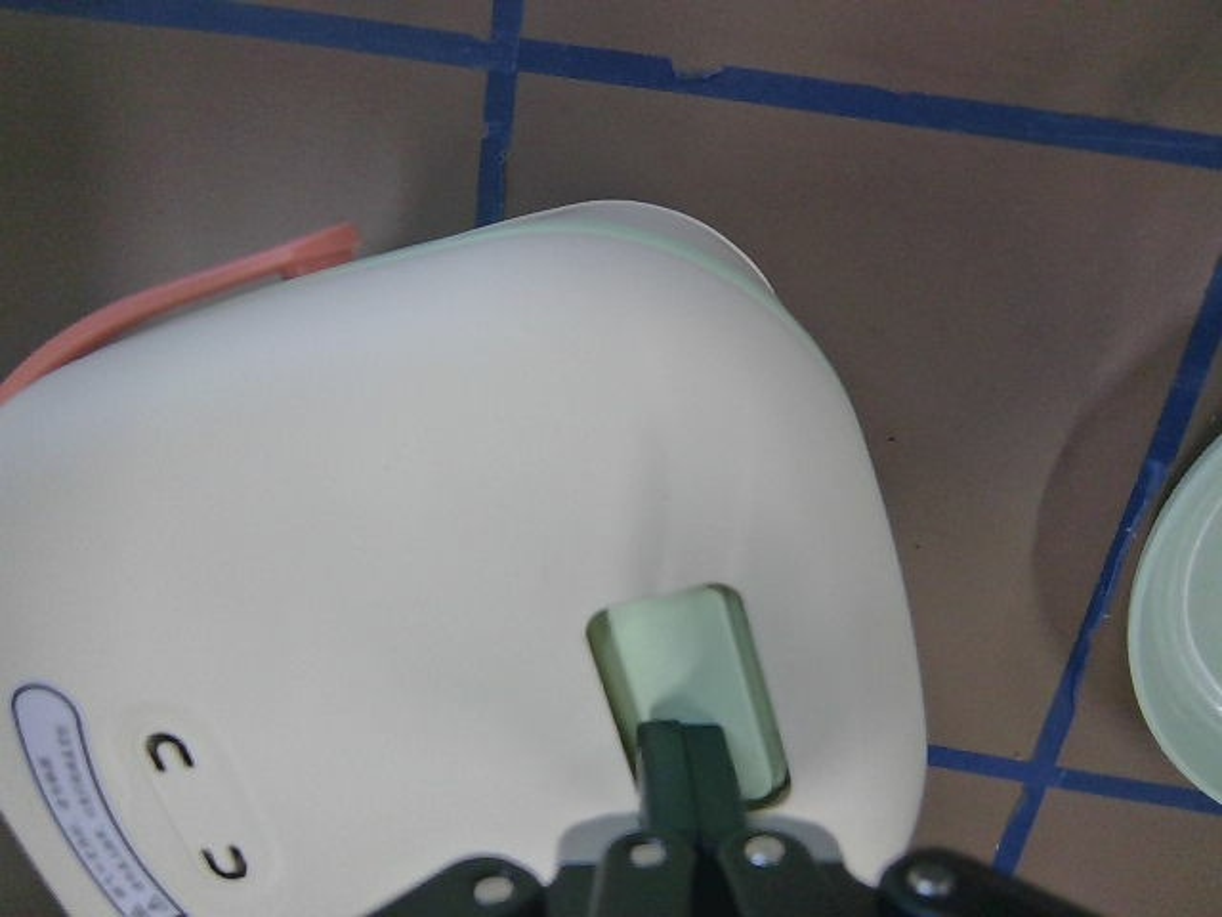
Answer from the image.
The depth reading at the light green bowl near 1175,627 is thirty-one centimetres.
